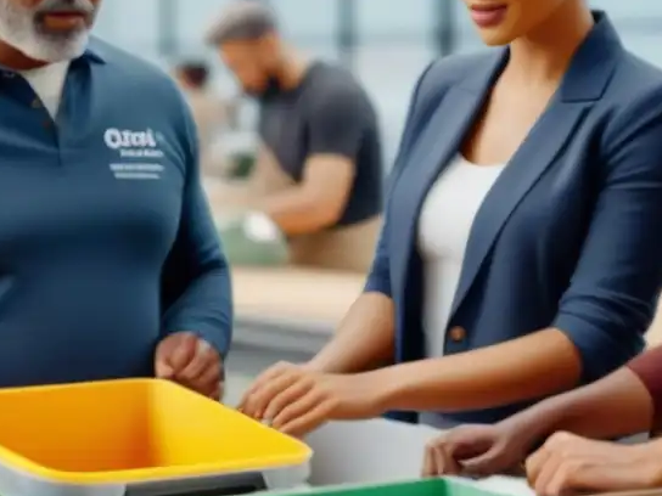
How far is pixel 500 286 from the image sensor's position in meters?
1.87

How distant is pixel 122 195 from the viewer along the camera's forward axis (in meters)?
1.96

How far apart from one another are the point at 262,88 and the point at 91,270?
2910 millimetres

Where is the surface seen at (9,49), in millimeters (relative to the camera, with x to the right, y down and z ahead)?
(-389, -240, 1984)

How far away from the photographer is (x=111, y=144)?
199cm

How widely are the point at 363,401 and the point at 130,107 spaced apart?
1.77 ft

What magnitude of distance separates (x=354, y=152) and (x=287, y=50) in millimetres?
437

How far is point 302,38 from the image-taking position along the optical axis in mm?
12522

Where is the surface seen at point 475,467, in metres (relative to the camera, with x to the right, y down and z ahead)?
(0.14, 0.21, 1.58)

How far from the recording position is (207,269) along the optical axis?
211cm

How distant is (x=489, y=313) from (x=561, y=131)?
22cm

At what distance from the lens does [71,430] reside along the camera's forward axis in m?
1.79

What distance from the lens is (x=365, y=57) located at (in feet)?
39.5

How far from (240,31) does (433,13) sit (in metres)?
6.64

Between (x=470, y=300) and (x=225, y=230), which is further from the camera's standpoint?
(x=225, y=230)

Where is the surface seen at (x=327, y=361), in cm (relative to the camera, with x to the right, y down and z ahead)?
(0, 14, 204)

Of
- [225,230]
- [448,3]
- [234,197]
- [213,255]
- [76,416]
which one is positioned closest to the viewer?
[76,416]

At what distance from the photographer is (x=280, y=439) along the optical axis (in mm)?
1508

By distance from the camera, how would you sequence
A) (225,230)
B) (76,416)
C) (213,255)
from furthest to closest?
(225,230)
(213,255)
(76,416)

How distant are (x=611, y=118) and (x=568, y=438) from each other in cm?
55

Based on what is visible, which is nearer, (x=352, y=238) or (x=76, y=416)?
(x=76, y=416)

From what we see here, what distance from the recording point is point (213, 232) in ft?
7.05

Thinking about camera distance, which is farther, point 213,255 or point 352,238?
point 352,238
